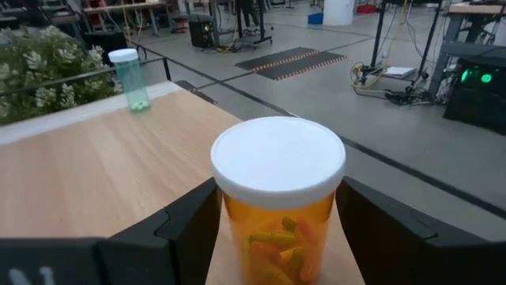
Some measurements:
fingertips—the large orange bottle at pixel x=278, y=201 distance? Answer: 2.9 cm
